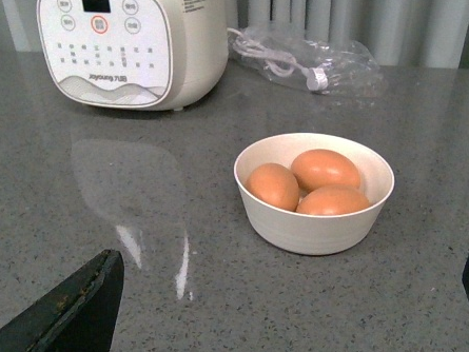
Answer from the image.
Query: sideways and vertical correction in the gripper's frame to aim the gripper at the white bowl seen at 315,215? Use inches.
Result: 1.3 in right, then 3.6 in down
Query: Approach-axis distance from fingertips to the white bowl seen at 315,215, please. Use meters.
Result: about 0.141 m
